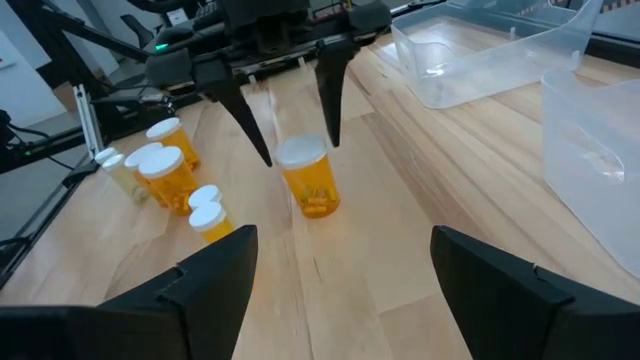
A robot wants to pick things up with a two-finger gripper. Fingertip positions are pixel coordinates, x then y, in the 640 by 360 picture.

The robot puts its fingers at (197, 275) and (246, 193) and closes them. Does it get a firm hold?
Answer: Yes

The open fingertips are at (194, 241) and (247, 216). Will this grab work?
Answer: Yes

